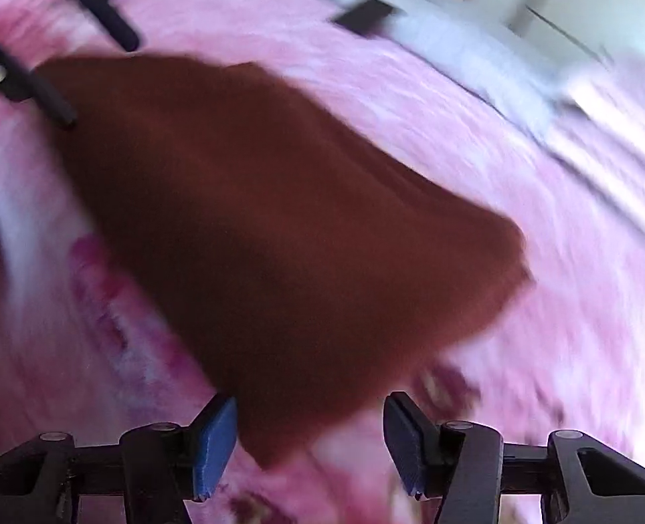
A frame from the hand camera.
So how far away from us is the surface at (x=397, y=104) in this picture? 0.611 m
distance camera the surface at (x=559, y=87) 0.821 m
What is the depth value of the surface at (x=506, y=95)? 0.856 m
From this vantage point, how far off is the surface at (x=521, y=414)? 0.257 m
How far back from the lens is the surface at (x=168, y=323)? 0.214 m
